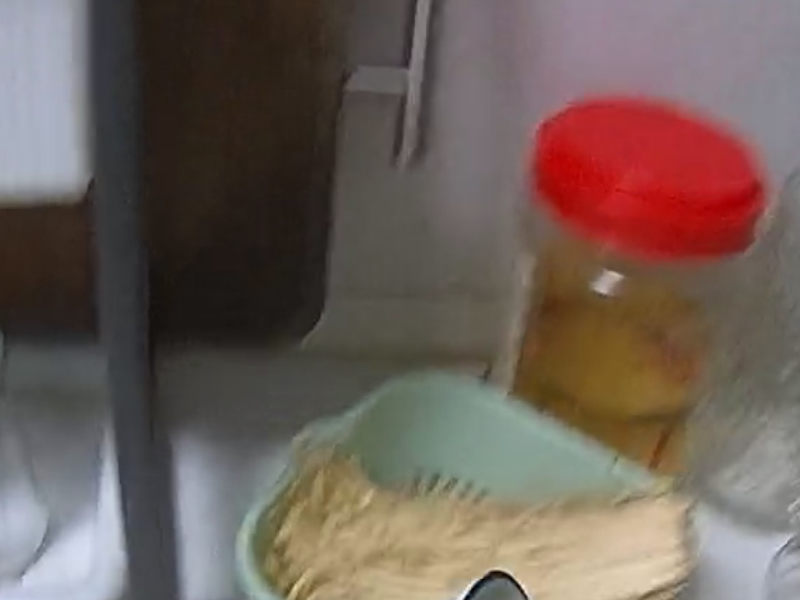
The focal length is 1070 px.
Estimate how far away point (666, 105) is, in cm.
41.9
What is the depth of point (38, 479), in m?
0.430
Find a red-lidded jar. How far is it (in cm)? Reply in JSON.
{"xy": [649, 199], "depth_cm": 37.0}
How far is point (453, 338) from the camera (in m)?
0.522
